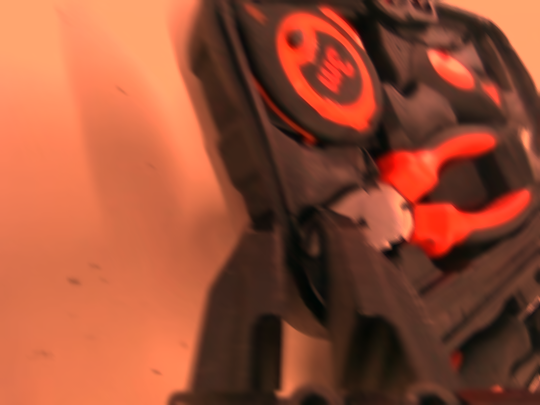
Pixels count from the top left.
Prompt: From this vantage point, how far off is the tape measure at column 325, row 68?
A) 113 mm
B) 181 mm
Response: A

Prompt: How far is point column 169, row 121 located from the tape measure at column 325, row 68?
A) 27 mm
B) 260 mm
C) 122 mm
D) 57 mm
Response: D

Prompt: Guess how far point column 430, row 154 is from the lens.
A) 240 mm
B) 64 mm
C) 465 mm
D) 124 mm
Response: D

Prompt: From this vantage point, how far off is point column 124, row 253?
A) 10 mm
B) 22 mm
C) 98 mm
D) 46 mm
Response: C

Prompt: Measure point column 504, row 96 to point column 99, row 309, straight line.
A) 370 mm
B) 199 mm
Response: B

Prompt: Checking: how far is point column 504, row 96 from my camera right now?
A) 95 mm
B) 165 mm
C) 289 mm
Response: B

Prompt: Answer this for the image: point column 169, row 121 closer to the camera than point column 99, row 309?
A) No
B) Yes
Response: A

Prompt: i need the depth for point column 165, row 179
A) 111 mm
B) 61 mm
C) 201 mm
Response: A

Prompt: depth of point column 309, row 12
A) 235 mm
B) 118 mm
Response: B

